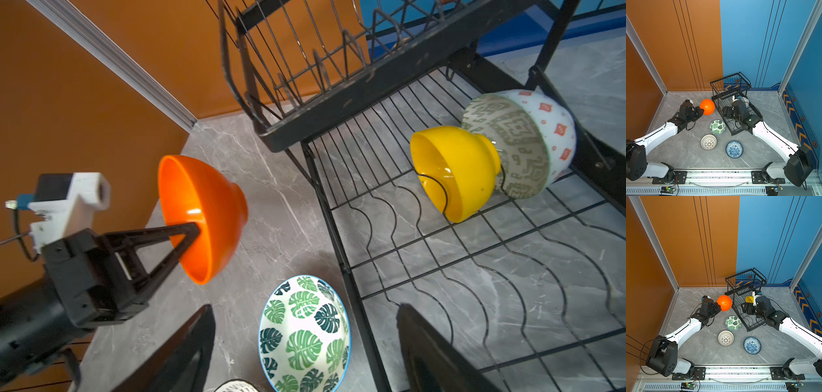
Give me the direct distance from the spot at pixel (358, 231) to the grey-green patterned bowl at pixel (522, 141). Report lengths in inches.
Answer: 9.0
What's the range from the camera to the yellow bowl at pixel (453, 169) (inches)?
Answer: 8.4
Compare the depth of the grey-green patterned bowl at pixel (522, 141) and the spot at pixel (72, 275). Which is farther?
Answer: grey-green patterned bowl at pixel (522, 141)
I want to know how far the leaf bowl at pixel (304, 331) is from the camera. Report lengths in inches.
Answer: 11.9
How far is the spot at pixel (238, 315) from where the picture was taken (inches)?
Answer: 14.4
